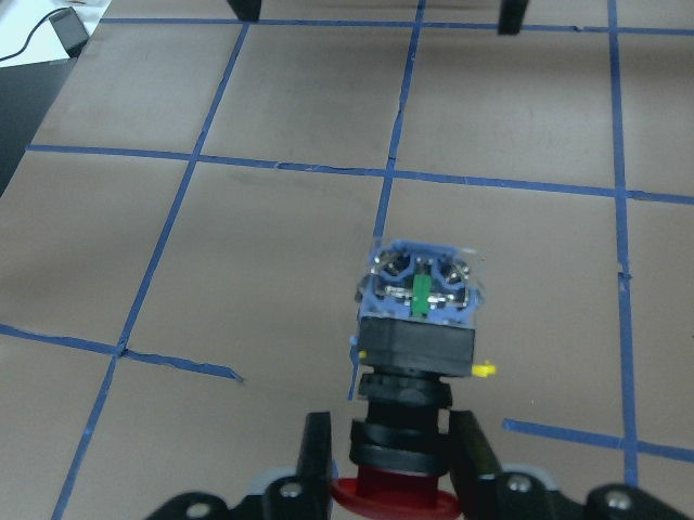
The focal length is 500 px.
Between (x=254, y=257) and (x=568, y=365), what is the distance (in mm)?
324

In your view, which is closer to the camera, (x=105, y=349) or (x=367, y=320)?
(x=367, y=320)

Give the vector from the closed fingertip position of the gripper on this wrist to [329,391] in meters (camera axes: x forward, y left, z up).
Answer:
(0.301, 0.033, -0.064)

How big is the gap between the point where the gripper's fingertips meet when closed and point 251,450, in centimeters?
32.4

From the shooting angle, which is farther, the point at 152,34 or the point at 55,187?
the point at 152,34

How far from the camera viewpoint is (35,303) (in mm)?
544

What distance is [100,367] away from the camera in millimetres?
501

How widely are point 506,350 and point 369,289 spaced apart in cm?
34.9

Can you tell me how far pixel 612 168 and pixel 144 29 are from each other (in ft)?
2.13

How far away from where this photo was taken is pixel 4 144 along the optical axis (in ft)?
2.17

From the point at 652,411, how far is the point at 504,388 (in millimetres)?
121

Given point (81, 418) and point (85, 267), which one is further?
point (85, 267)

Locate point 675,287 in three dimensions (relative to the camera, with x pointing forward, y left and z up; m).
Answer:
(0.465, -0.301, -0.027)

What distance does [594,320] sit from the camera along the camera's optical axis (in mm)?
461

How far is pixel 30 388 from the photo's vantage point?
50.1 cm

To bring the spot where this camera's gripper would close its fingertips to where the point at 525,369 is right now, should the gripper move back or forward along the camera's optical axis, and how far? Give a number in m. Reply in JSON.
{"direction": "forward", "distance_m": 0.288}

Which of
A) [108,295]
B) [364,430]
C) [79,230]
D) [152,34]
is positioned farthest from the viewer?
[152,34]

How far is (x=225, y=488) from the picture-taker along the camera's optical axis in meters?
0.43

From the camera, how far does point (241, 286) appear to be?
52.1cm

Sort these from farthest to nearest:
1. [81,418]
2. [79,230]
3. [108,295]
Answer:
[79,230]
[108,295]
[81,418]

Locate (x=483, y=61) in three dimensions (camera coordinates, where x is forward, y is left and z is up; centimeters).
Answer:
(61.7, -16.1, 24.4)

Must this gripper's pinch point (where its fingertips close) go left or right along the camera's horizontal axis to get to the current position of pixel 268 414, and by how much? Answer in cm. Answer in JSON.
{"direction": "left", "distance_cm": 8.8}

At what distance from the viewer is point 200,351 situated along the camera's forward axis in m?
0.49

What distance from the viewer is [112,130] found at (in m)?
0.64

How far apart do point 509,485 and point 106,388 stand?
0.47 meters

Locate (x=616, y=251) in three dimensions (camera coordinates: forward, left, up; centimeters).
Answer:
(48.7, -25.7, 0.7)

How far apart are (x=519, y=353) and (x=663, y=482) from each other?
14.5cm
